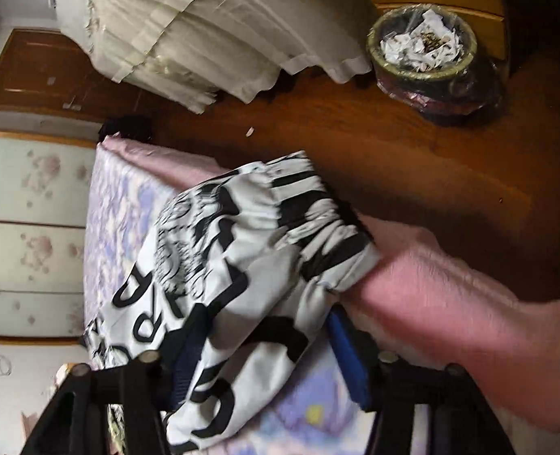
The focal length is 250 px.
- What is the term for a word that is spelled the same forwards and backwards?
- Such a word is called a palindrome.
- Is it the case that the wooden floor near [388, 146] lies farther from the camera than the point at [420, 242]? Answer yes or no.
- Yes
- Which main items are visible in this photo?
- Black-and-white garment, bed, waste bin, curtain-like fabric, floor, gripper jaws
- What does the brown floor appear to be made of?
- The floor appears to be made of wood.
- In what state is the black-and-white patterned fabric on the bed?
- It is crumpled and bunched up rather than laid flat.
